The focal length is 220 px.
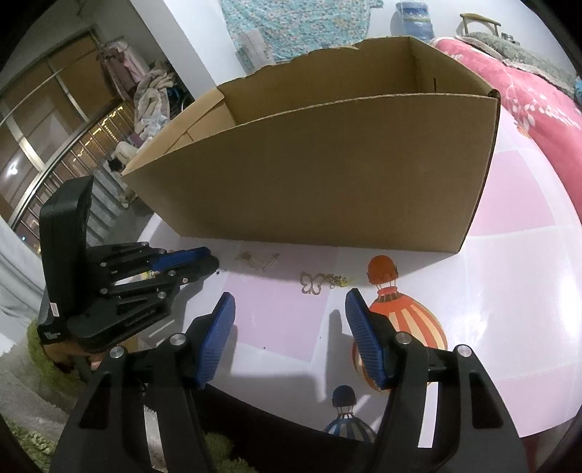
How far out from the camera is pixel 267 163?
0.109m

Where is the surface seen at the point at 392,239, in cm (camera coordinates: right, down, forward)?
(6.8, -0.1, 13.6)

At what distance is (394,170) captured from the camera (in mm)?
88

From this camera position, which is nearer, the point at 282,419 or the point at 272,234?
the point at 282,419

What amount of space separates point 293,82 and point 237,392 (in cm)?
34.0

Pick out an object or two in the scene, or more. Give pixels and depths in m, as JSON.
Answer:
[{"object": "butterfly charm", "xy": [311, 284], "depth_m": 0.158}, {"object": "tall open cardboard box", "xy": [327, 164], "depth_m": 0.098}]

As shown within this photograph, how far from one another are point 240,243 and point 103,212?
2.448 meters

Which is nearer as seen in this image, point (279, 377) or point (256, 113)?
point (279, 377)

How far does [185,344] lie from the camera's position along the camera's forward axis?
0.073 metres

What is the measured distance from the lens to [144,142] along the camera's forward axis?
123.1 centimetres

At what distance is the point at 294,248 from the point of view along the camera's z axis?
18.2cm

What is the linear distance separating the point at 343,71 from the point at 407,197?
0.713 ft

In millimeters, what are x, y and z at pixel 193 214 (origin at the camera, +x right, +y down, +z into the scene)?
(-86, -25, 190)

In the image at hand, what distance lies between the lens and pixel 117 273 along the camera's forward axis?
158mm

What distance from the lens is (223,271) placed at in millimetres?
198

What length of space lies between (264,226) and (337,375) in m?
0.117

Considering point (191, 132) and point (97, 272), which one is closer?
point (97, 272)

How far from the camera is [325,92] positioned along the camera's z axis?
24.3cm
